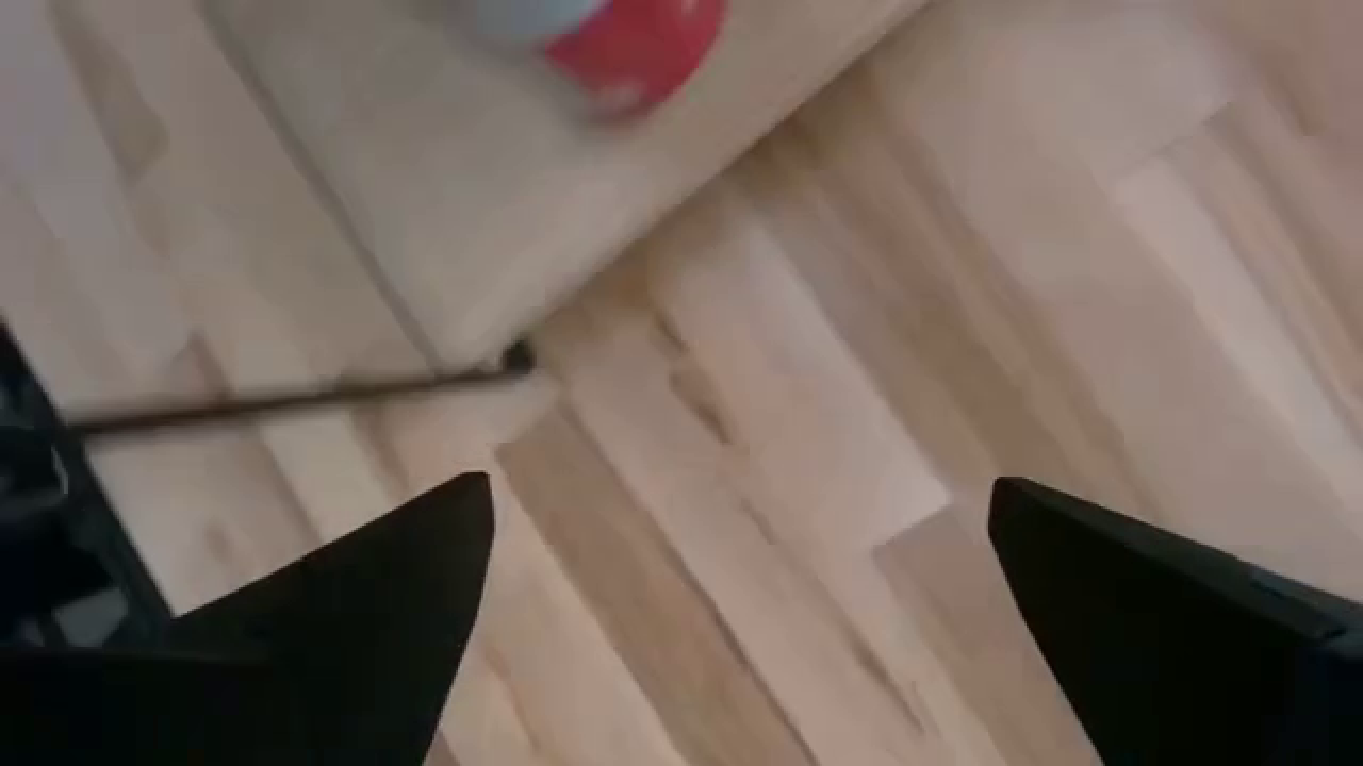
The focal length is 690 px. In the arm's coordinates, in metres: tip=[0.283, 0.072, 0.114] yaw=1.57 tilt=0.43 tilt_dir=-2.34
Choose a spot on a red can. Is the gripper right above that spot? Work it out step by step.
Red can: pixel (618, 43)
Spot straight below the gripper: (845, 416)
Gap right in the picture ≈ -0.039 m
Gap up in the picture ≈ 0.088 m
Picture right, in the arm's axes = (cos(yaw), sin(yaw)) = (cos(1.57), sin(1.57)) = (0.001, 1.000)
Picture up, in the arm's axes = (-sin(yaw), cos(yaw)) = (-1.000, 0.001)
Move = gap right × picture right + gap up × picture up = -0.039 × (0.001, 1.000) + 0.088 × (-1.000, 0.001) = (-0.088, -0.039) m
New position = tip + move = (0.283, 0.072) + (-0.088, -0.039) = (0.195, 0.033) m
Distance to move = √((-0.088)² + (-0.039)²) = 0.096 m
Lined up (within 0.02 m)? 0.096 ≥ 0.02, so no
